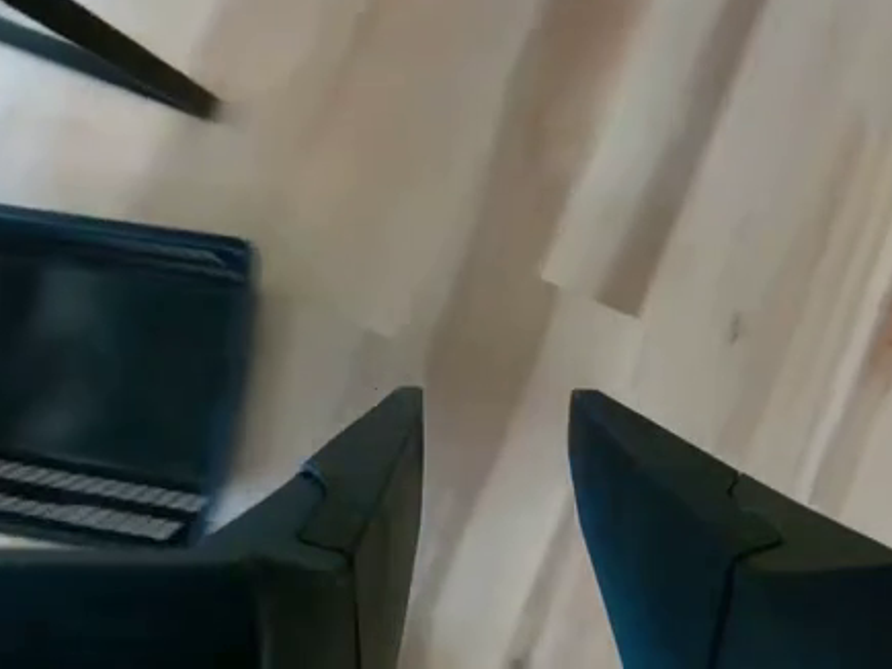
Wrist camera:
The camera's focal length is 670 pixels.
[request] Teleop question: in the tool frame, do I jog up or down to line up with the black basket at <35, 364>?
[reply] down
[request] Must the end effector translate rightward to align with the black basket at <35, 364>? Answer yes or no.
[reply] No
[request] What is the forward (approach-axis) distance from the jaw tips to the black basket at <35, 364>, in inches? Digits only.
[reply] 6.4
